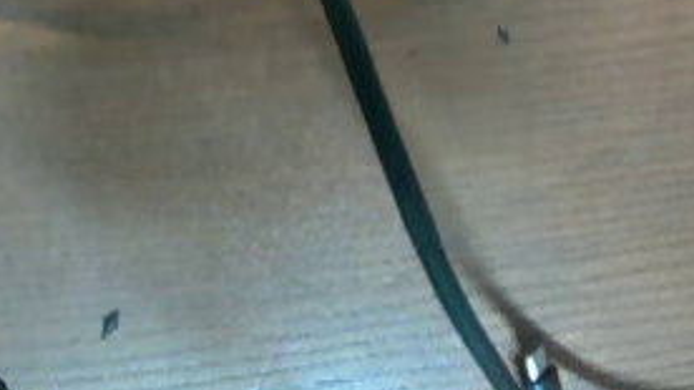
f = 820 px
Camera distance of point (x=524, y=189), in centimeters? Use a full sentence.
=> Point (x=524, y=189) appears at a camera distance of 22.6 cm.
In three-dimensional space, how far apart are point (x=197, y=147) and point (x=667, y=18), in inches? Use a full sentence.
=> The distance separating point (x=197, y=147) and point (x=667, y=18) is roughly 5.4 in.
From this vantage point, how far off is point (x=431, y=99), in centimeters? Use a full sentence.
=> Point (x=431, y=99) has a depth from the camera of 22.1 cm.
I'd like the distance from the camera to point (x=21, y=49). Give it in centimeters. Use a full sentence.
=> Point (x=21, y=49) sits 20.8 cm from the camera.
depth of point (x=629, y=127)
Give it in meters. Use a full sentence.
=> In camera coordinates, point (x=629, y=127) has a depth of 0.229 m.
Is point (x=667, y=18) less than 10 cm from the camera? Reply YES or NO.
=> NO
